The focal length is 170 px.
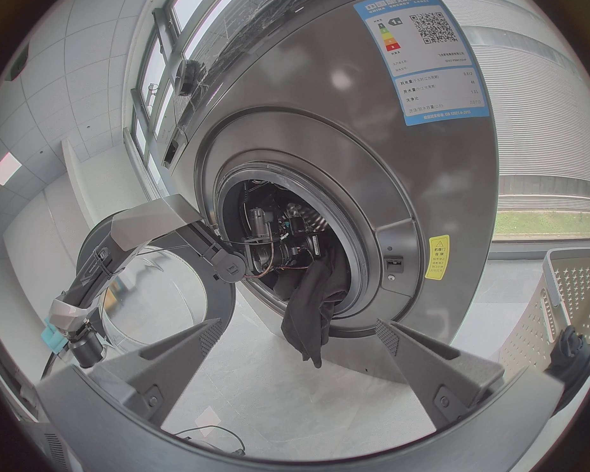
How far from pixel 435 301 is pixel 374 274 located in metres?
0.085

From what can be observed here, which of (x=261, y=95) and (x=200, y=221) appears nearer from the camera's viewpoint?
(x=261, y=95)

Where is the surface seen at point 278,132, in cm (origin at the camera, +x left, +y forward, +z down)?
(1.8, 15.9, -11.2)

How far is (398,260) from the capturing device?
164mm

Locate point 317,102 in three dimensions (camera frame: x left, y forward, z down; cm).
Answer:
(-1.9, 11.8, -11.5)

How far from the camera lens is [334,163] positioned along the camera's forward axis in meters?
0.150

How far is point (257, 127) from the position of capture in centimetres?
16.9

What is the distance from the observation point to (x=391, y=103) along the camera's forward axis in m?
0.089

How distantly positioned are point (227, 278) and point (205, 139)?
240 mm

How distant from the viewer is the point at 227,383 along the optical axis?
1.622 feet

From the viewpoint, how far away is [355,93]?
0.322 feet

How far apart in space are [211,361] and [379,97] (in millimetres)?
974

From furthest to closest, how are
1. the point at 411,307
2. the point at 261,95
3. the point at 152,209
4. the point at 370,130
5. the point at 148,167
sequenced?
the point at 148,167 > the point at 152,209 > the point at 411,307 > the point at 261,95 > the point at 370,130

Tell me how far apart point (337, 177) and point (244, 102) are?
0.135 meters

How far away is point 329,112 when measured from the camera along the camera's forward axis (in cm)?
11.8

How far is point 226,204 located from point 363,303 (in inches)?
11.89

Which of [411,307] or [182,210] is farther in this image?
[182,210]

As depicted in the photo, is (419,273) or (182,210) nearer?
(419,273)

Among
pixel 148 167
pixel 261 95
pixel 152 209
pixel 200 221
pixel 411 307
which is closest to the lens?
pixel 261 95

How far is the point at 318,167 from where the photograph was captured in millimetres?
163

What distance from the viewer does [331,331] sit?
0.337 metres

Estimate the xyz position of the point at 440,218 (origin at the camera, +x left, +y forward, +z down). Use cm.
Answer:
(-12.4, 11.2, -1.5)

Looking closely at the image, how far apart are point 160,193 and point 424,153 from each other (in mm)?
3793
